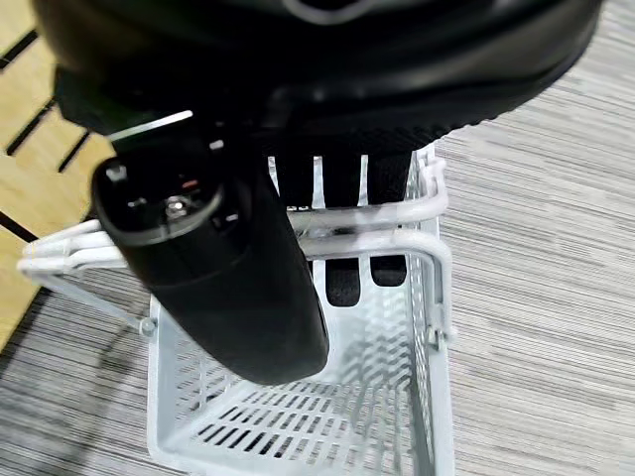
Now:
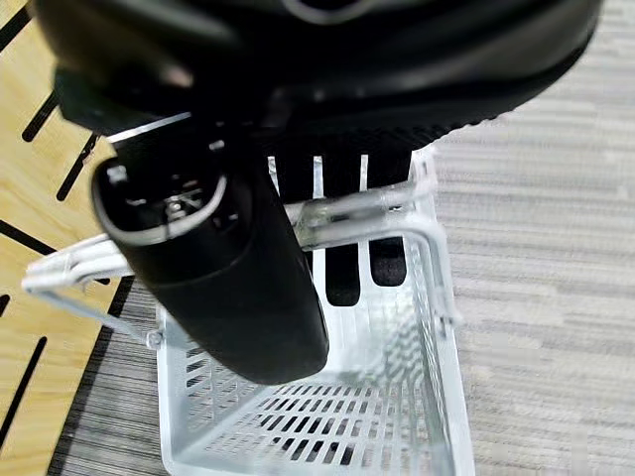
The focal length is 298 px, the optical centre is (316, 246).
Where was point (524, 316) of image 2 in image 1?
[458, 345]
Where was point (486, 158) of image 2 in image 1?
[448, 194]
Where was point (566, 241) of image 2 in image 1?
[503, 282]
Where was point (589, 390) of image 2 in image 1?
[504, 419]
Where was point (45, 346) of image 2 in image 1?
out of view
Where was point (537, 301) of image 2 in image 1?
[471, 333]
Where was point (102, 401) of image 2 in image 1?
[20, 378]
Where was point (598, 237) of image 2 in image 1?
[531, 283]
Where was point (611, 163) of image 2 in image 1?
[552, 219]
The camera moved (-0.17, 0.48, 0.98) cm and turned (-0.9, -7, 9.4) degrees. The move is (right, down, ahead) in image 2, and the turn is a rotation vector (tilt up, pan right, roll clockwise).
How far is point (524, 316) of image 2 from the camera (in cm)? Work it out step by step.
Match in image 1: (458, 345)
Lens distortion: small
Corrected for the turn = (458, 345) rotated by (0.9, 7, -9.4) degrees = (520, 318)
Disparity in x = 520 - 524 = -4 px, too small to triangulate
Estimated depth: about 58.9 cm
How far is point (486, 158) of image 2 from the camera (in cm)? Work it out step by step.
Match in image 1: (448, 194)
Lens distortion: small
Corrected for the turn = (448, 194) rotated by (0.9, 7, -9.4) degrees = (483, 160)
Disparity in x = 483 - 486 = -3 px, too small to triangulate
Estimated depth: about 77.5 cm
